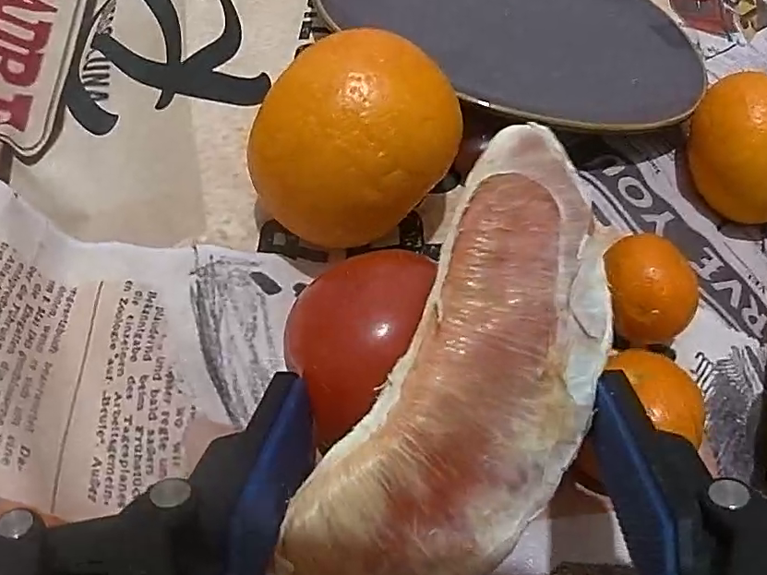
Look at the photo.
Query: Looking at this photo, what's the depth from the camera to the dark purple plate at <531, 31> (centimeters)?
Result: 26.9
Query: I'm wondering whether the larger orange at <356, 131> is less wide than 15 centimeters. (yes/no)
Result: yes
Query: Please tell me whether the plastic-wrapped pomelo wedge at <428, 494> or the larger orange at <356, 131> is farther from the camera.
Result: larger orange
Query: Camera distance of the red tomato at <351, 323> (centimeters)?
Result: 11.6
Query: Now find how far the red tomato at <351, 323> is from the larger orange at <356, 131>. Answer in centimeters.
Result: 5.1
